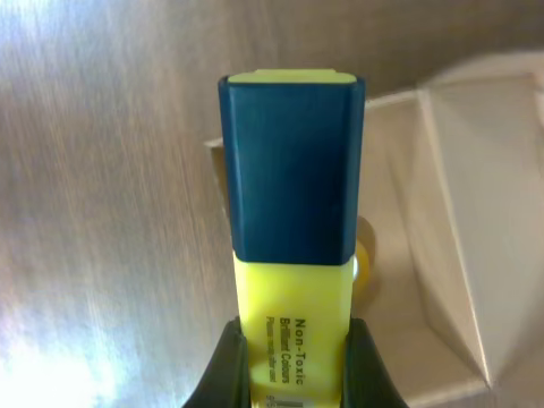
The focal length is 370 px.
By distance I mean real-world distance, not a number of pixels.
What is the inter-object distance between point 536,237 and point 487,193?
6.7 cm

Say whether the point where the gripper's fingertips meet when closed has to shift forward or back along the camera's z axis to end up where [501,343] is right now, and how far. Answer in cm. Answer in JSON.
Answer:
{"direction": "forward", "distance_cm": 13.5}

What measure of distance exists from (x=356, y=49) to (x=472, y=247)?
0.625ft

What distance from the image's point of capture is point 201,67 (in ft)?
1.048

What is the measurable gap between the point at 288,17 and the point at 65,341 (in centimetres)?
34.6

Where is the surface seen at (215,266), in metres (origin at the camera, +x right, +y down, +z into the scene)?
(-0.048, 0.055, 0.328)

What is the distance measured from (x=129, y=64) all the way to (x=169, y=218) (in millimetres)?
136

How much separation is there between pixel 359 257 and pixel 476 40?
0.215 metres

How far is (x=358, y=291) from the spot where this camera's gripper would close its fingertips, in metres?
0.241

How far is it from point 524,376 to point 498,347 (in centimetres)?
2.8

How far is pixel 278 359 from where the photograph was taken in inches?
2.78

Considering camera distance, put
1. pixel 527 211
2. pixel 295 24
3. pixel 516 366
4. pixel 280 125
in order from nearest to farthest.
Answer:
pixel 280 125 < pixel 516 366 < pixel 527 211 < pixel 295 24

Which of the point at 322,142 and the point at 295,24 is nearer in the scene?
the point at 322,142

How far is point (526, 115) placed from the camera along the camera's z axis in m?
0.267

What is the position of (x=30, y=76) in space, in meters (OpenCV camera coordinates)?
(-0.207, -0.110, 0.329)

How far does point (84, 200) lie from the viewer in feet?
1.090

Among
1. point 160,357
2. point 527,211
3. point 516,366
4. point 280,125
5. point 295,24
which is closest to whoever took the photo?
point 280,125

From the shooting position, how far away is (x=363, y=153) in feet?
1.034

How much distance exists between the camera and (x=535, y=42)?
302 millimetres

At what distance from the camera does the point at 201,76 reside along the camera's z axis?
32.0 centimetres

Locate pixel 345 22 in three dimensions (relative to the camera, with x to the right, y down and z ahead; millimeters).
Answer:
(63, -156, 310)

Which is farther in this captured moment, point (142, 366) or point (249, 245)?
point (142, 366)

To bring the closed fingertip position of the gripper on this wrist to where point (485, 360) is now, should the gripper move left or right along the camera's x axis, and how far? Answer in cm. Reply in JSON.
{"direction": "right", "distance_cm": 12.9}

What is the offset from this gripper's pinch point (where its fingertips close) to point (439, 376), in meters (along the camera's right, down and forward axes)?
(0.108, 0.084, 0.148)

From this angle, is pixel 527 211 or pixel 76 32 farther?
pixel 76 32

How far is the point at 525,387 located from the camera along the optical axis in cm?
22.3

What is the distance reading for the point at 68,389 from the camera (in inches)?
13.48
